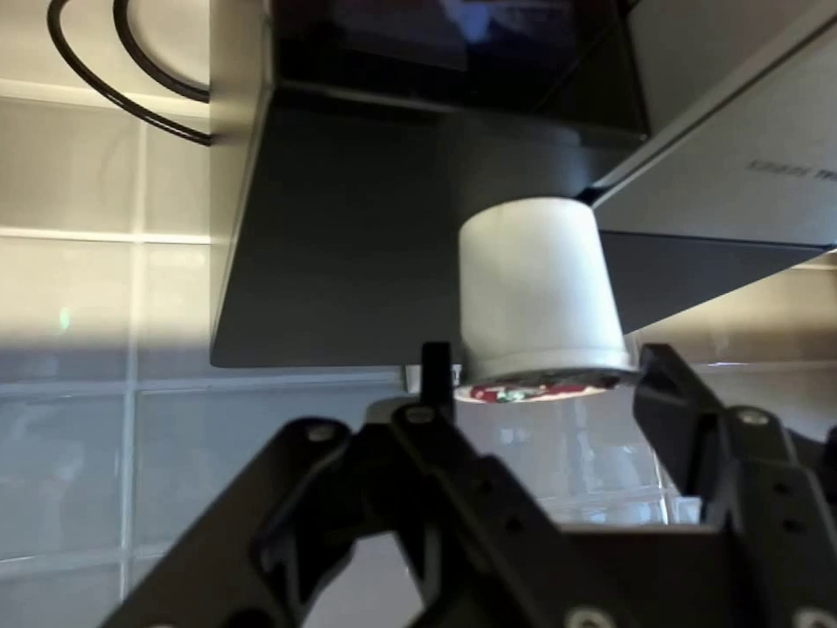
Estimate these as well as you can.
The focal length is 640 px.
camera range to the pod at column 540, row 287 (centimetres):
14.8
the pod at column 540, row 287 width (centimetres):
3.7
